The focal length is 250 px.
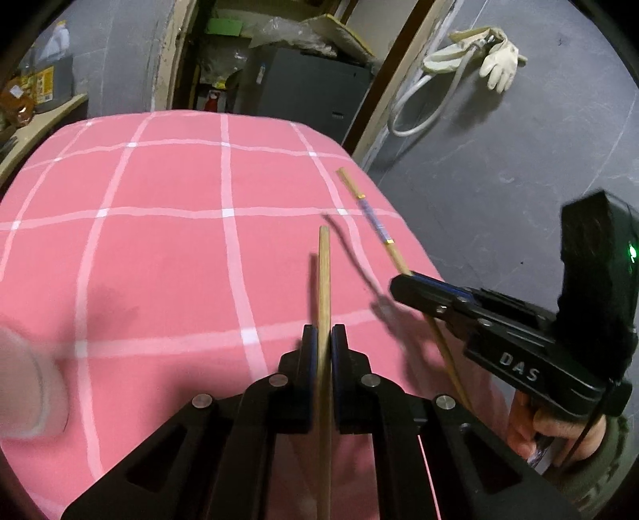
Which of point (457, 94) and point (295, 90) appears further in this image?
point (295, 90)

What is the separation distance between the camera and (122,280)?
0.11 metres

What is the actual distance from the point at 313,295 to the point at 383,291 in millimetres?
64

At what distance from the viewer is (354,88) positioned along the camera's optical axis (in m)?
0.93

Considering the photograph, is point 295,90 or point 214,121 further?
point 295,90

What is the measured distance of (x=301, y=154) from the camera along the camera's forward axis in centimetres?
27.0

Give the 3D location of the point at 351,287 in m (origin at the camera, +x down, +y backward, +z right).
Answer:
(0.013, -0.186, 0.023)

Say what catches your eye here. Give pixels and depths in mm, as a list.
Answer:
- plain chopstick [324, 280]: 147 mm
- pink checked cloth [159, 248]: 139 mm

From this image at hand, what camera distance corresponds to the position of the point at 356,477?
0.10 m

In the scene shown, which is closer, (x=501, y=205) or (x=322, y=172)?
(x=322, y=172)

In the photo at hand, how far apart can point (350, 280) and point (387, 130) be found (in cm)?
78.2

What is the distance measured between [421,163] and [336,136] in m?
0.56

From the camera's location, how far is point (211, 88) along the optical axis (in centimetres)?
120.1

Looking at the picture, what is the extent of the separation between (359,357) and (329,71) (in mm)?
1151

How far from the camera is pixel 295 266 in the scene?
0.18 metres

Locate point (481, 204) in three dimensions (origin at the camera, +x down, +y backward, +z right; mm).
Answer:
(-190, -582, 463)

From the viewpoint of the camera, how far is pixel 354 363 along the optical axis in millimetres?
93

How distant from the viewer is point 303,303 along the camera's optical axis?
0.16 metres
